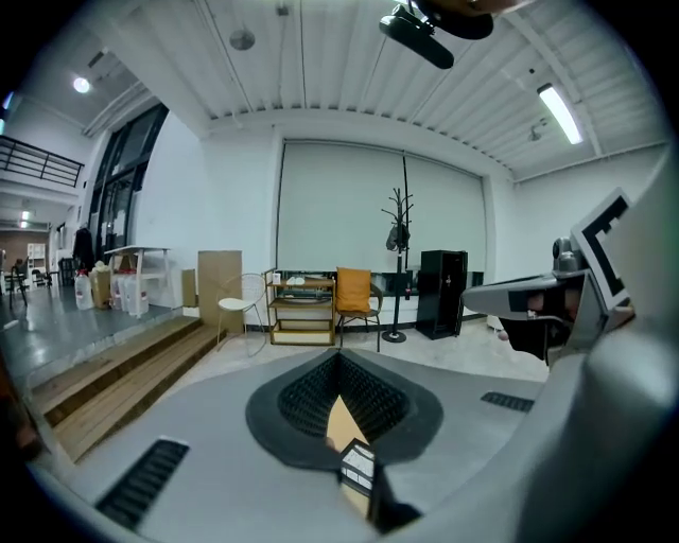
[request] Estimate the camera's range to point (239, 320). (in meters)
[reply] Roughly 1.69 m.
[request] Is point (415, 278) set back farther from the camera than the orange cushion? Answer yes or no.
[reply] Yes.
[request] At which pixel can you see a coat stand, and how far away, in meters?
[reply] (401, 228), 1.71 m
